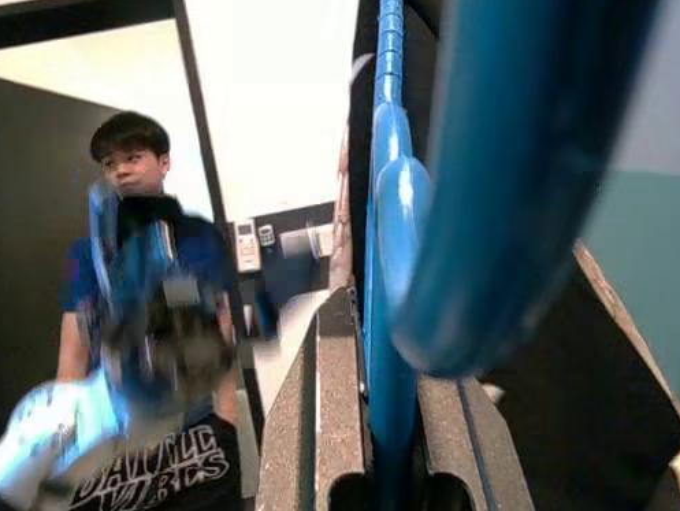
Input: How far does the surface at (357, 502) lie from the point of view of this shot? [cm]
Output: 6.6 cm, roughly.
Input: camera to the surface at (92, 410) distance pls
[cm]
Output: Estimated at 30.8 cm.
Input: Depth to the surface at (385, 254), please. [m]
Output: Around 0.062 m.
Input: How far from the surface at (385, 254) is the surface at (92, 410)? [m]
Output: approx 0.299 m
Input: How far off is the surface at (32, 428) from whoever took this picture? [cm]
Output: It's roughly 30.5 cm from the lens.
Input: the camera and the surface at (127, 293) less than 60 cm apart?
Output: Yes
